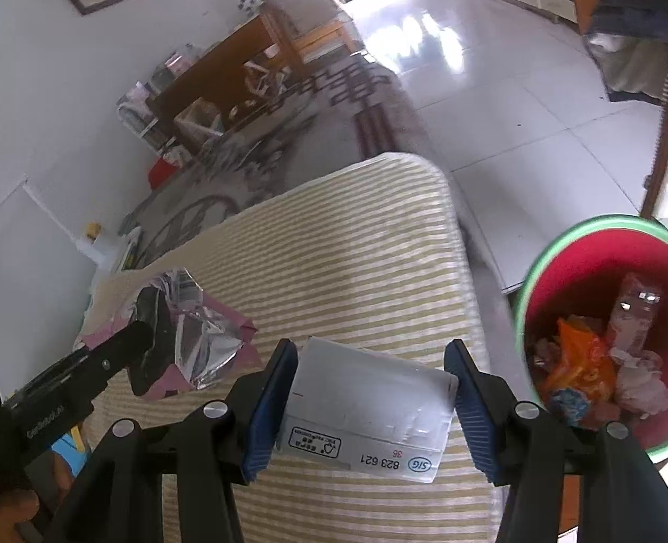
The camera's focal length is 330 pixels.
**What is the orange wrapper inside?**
It is inside the red bin with the green rim.

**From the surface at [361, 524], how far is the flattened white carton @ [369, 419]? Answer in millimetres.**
159

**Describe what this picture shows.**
A black gripper holds a white carton over a striped cloth, while another gripper on the left holds a crumpled silver and pink wrapper, and a bin of trash stands on the tiled floor to the right.

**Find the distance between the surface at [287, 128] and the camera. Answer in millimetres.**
535

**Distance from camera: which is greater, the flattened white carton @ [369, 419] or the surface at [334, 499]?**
surface at [334, 499]

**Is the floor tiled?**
Yes, the floor is covered with pale, shiny tiles.

